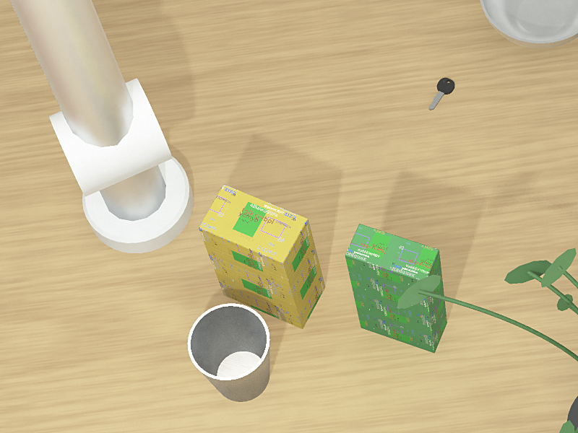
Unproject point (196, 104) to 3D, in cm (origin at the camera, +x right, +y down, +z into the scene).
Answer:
(-10.9, -13.2, 207.7)

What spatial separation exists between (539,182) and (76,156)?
0.522 metres

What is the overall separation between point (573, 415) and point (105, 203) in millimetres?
574

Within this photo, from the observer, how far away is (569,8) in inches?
81.39

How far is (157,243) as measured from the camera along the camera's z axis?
6.502 feet

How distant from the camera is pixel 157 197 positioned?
77.36 inches

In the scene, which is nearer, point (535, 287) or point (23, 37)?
point (535, 287)

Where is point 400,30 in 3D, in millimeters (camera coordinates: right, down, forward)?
(132, -220, 2088)

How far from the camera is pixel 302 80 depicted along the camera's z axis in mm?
2074

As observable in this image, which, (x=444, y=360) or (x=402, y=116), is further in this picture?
(x=402, y=116)

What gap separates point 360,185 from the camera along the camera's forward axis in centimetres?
200.2

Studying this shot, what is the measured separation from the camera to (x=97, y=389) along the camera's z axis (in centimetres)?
192.9

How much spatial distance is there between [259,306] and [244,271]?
0.088 meters

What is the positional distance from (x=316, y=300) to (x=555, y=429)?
11.63 inches

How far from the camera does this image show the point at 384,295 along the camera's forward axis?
181.0 centimetres

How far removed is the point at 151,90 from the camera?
6.867 ft
